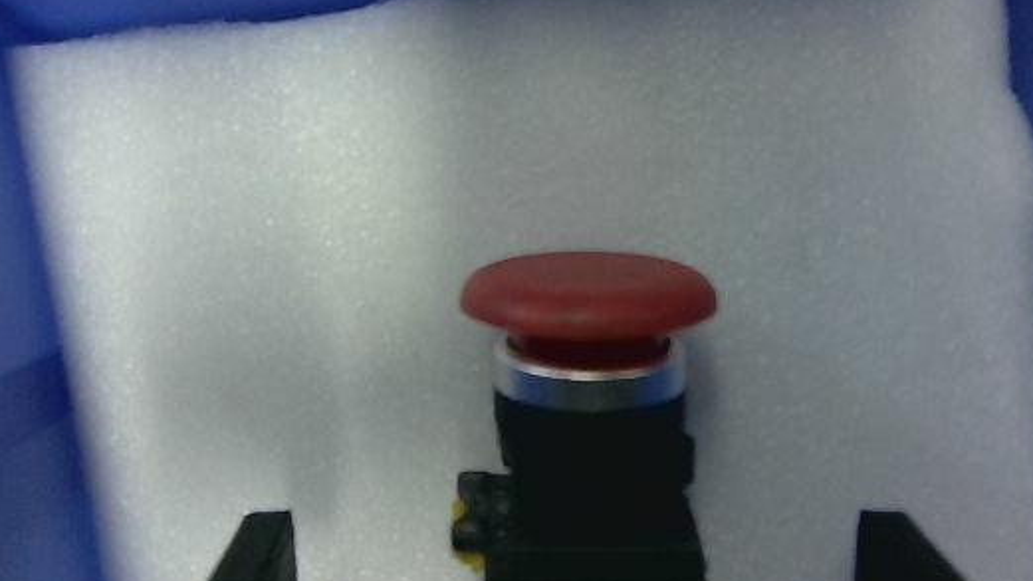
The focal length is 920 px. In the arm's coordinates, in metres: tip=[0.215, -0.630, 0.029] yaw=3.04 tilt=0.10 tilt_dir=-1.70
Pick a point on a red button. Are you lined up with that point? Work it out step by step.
Red button: pixel (575, 310)
Where the gripper would land: (584, 529)
Gap right in the image ≈ -0.003 m
Gap up in the image ≈ 0.043 m
Image right, in the arm's axes = (cos(yaw), sin(yaw)) = (cos(3.04), sin(3.04)) = (-0.995, 0.101)
Image up, in the arm's axes = (-sin(yaw), cos(yaw)) = (-0.101, -0.995)
Move = gap right × image right + gap up × image up = -0.003 × (-0.995, 0.101) + 0.043 × (-0.101, -0.995) = (-0.001, -0.043) m
Goal = tip + move = (0.215, -0.630) + (-0.001, -0.043) = (0.214, -0.673) m
Distance to move = √((-0.001)² + (-0.043)²) = 0.043 m
Lined up (within 0.02 m)? 0.043 ≥ 0.02, so no
